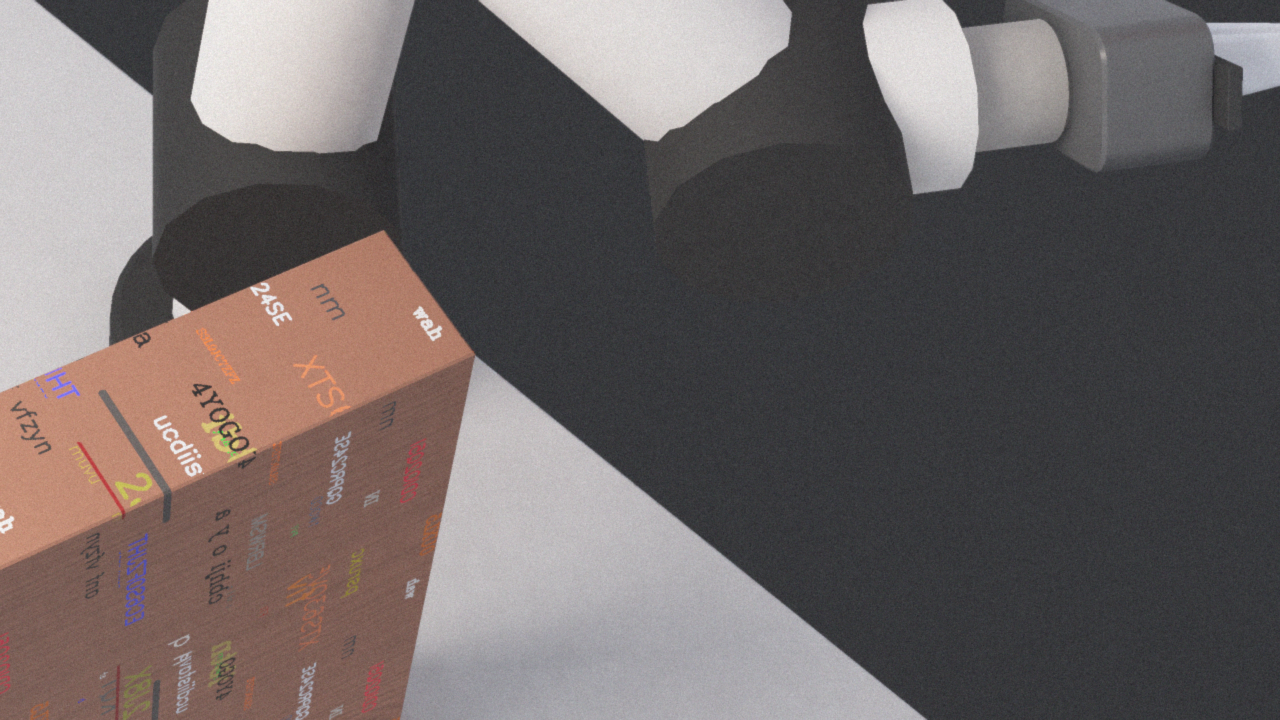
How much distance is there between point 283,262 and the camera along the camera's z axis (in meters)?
1.10

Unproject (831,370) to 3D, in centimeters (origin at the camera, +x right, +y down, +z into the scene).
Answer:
(16.3, 0.9, 243.4)

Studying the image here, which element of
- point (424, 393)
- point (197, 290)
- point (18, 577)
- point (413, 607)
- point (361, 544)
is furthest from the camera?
point (197, 290)

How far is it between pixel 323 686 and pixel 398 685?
0.05m

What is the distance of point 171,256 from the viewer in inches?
42.91

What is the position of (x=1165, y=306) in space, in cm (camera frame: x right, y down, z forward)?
(46.7, -4.8, 253.6)

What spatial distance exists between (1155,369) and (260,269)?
59.64 inches

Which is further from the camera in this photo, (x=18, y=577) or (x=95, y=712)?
(x=95, y=712)

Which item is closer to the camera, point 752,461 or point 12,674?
point 12,674

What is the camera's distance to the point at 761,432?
2.38m

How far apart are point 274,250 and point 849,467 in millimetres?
1331

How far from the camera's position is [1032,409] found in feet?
8.03

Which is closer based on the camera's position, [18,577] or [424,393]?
[18,577]

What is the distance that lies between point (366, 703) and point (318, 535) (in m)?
0.15

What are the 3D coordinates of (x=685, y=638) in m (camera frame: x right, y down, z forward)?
(0.019, 0.117, 1.198)

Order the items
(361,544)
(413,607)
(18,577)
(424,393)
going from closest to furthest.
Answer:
(18,577) → (424,393) → (361,544) → (413,607)

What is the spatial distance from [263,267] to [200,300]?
0.03m

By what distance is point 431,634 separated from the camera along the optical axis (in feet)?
3.87

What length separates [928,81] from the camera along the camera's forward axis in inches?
41.26

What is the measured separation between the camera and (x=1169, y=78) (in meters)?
1.06

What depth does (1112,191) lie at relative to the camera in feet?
8.54

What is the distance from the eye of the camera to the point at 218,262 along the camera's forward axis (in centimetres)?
109.6

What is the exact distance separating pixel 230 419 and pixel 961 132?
32.4 cm
